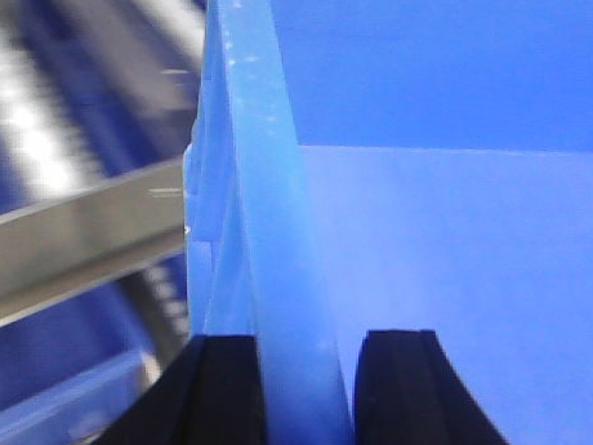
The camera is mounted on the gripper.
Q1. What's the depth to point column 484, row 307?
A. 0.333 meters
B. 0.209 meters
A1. A

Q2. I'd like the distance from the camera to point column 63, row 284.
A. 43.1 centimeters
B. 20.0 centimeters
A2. A

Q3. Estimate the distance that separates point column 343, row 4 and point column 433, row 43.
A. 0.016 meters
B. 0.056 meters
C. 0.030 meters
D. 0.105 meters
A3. B

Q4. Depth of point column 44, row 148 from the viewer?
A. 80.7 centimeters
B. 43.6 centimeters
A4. B

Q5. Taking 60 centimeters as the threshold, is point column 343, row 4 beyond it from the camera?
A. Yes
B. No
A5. B

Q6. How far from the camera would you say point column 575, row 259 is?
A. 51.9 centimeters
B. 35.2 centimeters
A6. B

